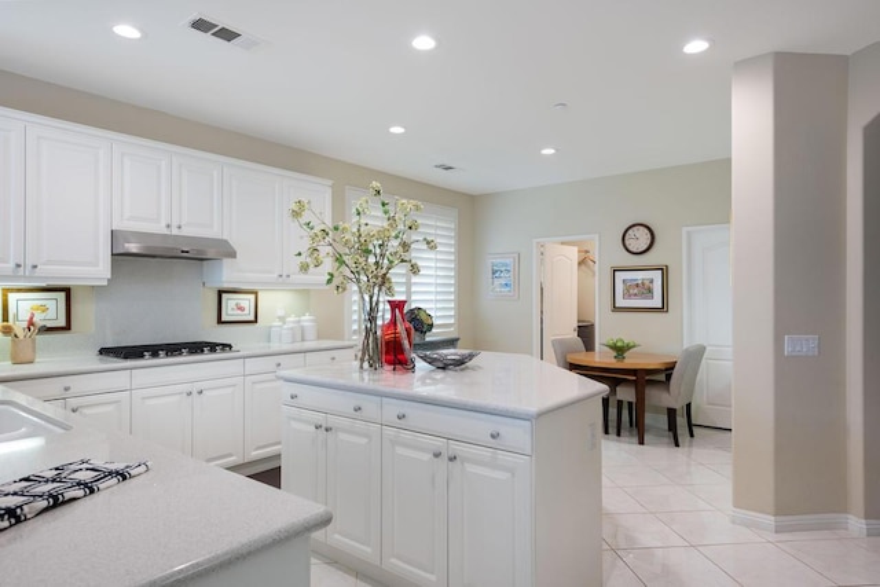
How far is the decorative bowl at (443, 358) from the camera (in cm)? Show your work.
Edge pixels: (415, 355), (479, 353)
True size ≈ 34.6 cm
Size in pixels = √((479 - 415)² + (355 - 353)²) = 64 px
Focal length ≈ 520 px
Depth = focal length · true size / size in pixels = 520 · 34.6 / 64 = 281.1 cm
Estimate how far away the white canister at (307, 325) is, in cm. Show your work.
Edge pixels: (307, 313), (310, 341)
True size ≈ 25.4 cm
Size in pixels = √((310 - 307)² + (341 - 313)²) = 28 px
Depth = focal length · true size / size in pixels = 520 · 25.4 / 28 = 471.7 cm
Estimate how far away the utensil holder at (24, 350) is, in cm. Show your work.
Edge pixels: (23, 337), (23, 364)
True size ≈ 16.1 cm
Size in pixels = 364 - 337 = 27 px
Depth = focal length · true size / size in pixels = 520 · 16.1 / 27 = 310.1 cm
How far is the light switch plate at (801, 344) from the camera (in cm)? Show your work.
Edge pixels: (784, 345), (819, 345)
True size ≈ 20.1 cm
Size in pixels = 819 - 784 = 35 px
Depth = focal length · true size / size in pixels = 520 · 20.1 / 35 = 298.6 cm
